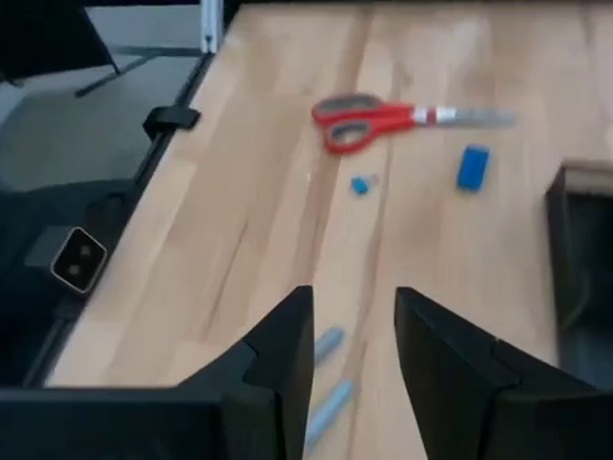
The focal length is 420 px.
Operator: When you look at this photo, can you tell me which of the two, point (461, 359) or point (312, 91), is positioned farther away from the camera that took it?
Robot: point (312, 91)
